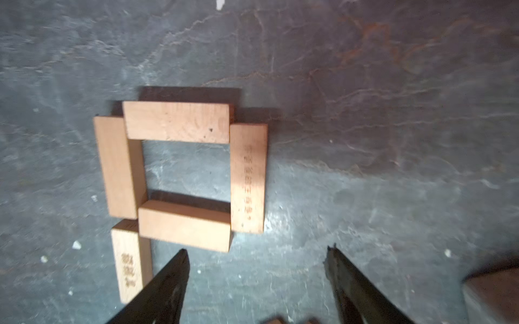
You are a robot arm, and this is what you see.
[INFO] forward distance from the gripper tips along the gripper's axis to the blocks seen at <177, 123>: 5.9 cm
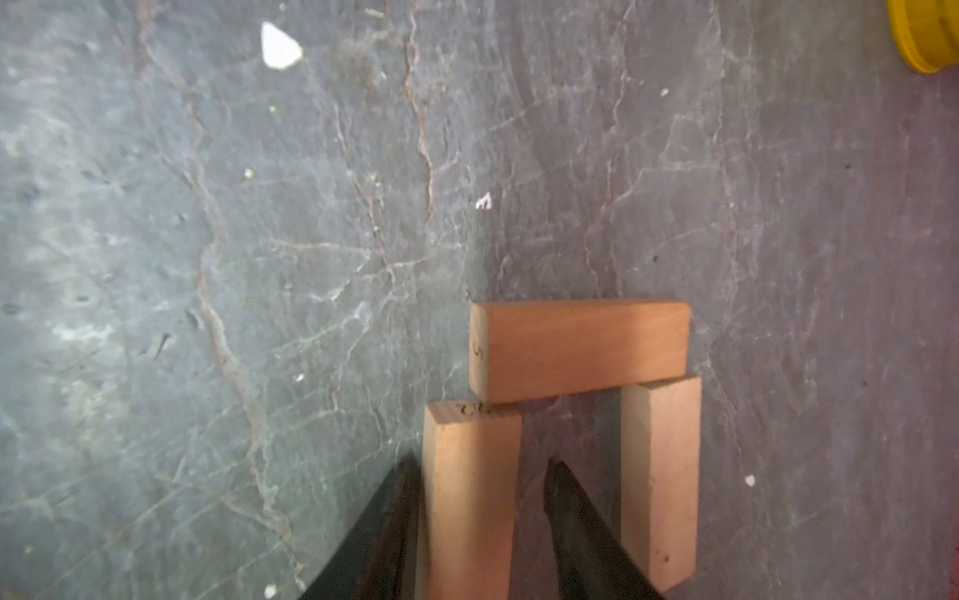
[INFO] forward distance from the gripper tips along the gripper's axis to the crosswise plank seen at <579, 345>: 2.2 cm
